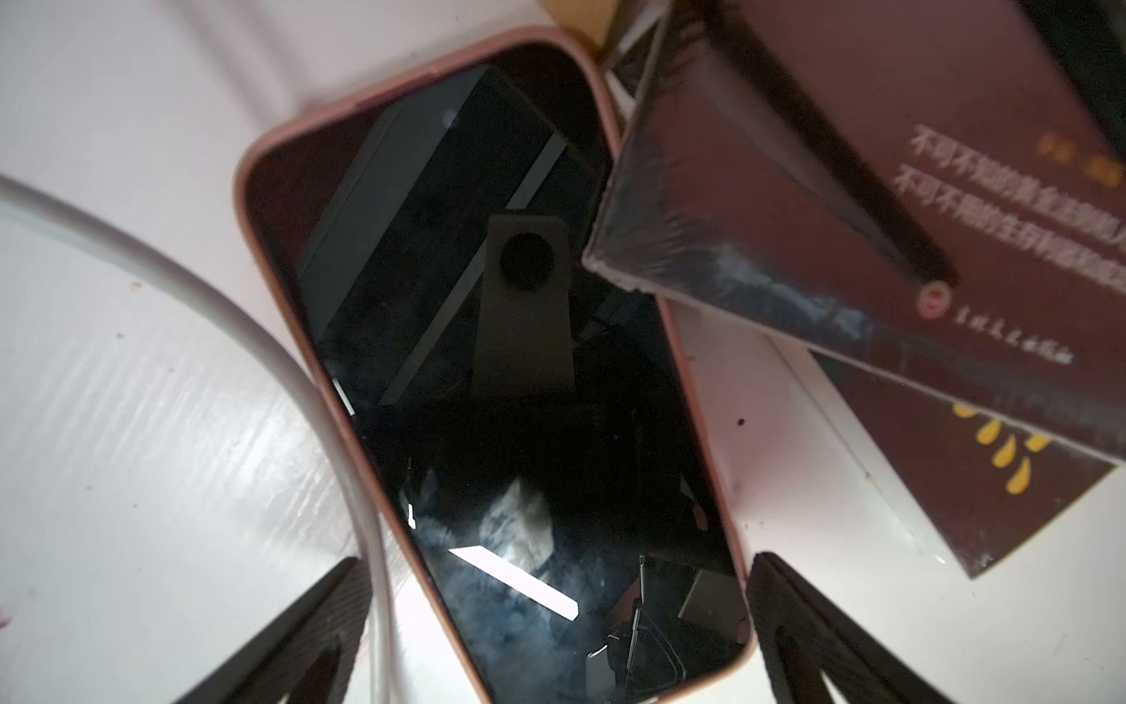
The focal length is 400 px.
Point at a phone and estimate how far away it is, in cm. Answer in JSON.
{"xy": [498, 377], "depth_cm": 9.0}
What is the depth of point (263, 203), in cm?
8.1
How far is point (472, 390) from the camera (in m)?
0.090
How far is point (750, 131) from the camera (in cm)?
6.5
